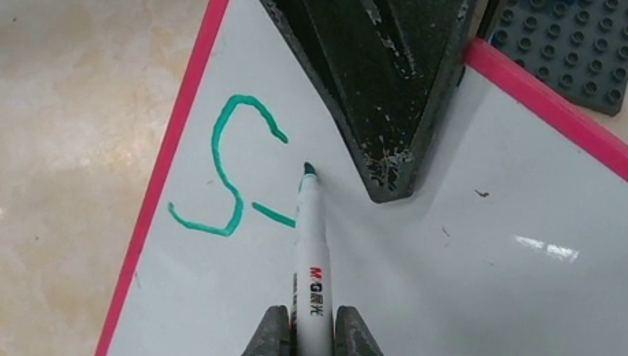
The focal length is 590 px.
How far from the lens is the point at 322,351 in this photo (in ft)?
0.358

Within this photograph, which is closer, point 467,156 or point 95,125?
point 467,156

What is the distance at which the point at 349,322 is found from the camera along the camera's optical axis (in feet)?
0.400

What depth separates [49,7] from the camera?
1.363ft

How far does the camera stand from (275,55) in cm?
18.0

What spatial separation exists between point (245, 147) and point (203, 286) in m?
0.068

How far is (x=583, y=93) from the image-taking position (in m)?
0.383

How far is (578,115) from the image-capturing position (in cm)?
14.1

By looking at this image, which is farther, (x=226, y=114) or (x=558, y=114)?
(x=226, y=114)

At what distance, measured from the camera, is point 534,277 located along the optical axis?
0.523 ft

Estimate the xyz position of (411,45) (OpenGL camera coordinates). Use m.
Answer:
(0.023, 0.031, -0.144)

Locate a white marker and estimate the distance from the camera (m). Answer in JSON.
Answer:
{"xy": [312, 243], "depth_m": 0.152}

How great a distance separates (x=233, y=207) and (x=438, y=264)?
2.99 inches

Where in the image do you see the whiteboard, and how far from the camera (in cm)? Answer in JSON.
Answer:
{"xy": [576, 345], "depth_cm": 15.9}

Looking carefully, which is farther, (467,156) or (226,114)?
(226,114)

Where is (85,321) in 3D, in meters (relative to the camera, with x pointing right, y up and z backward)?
(-0.138, -0.087, -0.354)

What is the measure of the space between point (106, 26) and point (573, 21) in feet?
1.022

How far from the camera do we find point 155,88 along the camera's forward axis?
397mm

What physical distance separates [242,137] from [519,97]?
0.090 metres
